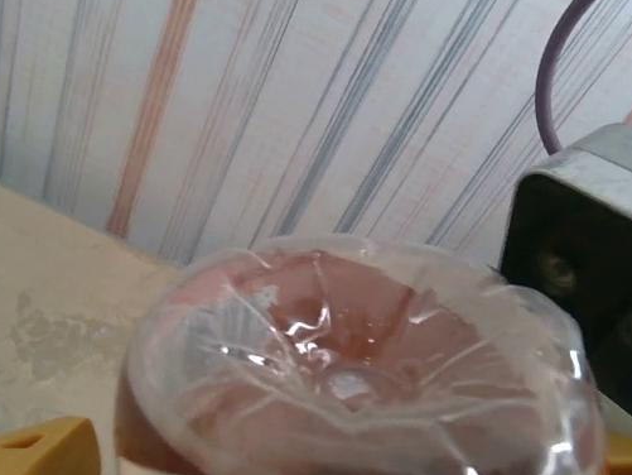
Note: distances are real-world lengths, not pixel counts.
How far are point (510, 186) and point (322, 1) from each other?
0.317 m

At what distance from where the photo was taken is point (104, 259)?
0.613 meters

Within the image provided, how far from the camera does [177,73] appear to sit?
60.8 centimetres

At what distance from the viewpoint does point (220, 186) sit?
2.212ft

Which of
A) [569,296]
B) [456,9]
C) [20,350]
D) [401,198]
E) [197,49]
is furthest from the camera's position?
[401,198]

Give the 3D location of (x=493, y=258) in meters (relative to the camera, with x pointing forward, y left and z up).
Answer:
(0.682, -0.240, -0.029)

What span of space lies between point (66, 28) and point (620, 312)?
67.7 centimetres

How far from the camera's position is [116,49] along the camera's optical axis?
1.973ft

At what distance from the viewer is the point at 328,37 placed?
1.874ft

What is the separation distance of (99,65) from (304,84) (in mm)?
265

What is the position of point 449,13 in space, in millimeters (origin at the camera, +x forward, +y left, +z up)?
(548, -144, 242)

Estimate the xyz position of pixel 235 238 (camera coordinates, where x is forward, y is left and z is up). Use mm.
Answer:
(710, 118, -1)

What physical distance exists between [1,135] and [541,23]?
706 mm

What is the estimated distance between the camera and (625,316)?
0.097 metres

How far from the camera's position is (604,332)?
0.341 feet

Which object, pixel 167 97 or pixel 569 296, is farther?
pixel 167 97

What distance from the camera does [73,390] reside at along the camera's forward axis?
0.458 meters

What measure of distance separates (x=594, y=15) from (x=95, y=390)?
0.636 m

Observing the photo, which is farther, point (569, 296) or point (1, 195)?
point (1, 195)

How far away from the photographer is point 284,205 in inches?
26.65

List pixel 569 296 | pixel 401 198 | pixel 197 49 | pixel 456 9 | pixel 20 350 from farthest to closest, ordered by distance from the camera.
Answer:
1. pixel 401 198
2. pixel 197 49
3. pixel 456 9
4. pixel 20 350
5. pixel 569 296

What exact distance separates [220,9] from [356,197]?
283mm

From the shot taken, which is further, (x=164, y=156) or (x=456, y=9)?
(x=164, y=156)
